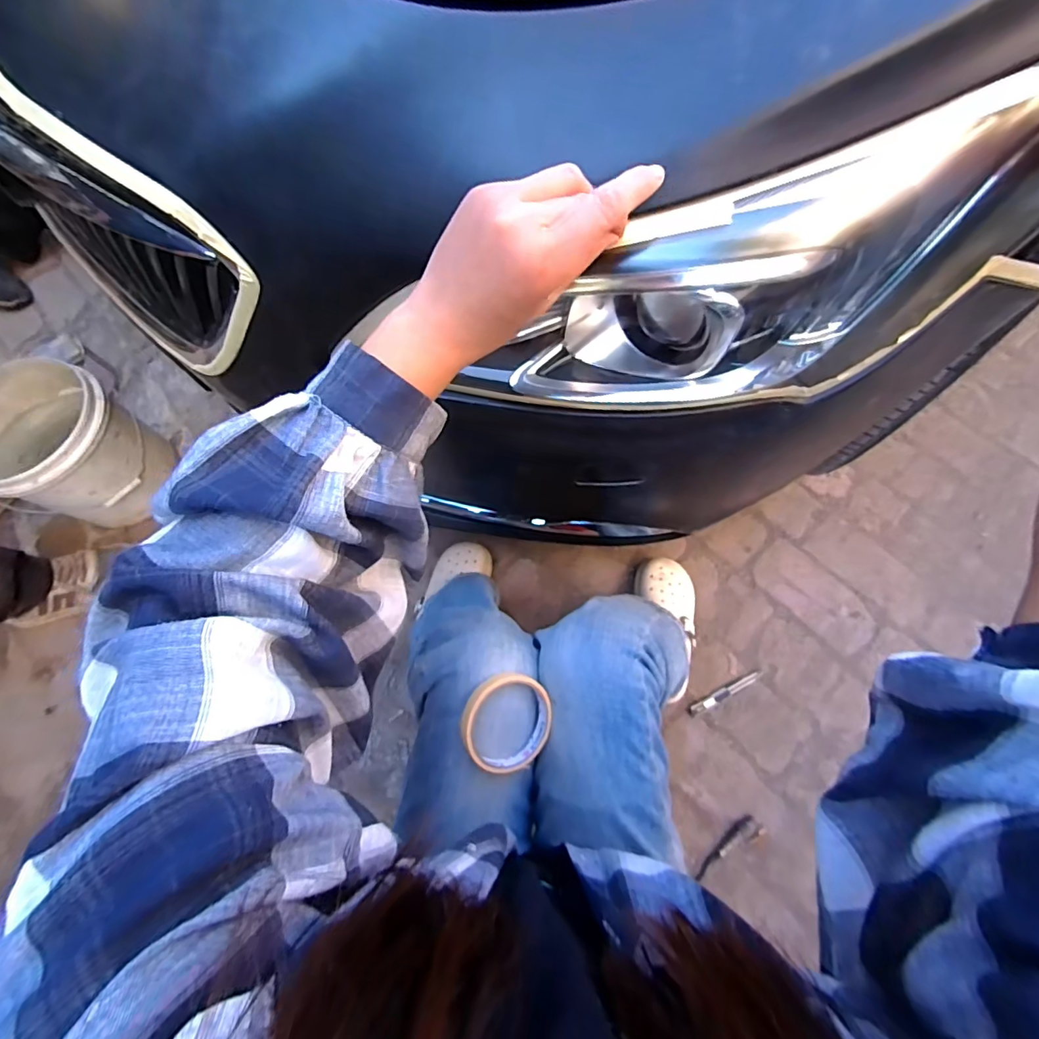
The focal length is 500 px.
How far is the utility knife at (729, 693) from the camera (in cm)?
88.0
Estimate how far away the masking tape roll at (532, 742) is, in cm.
47.1
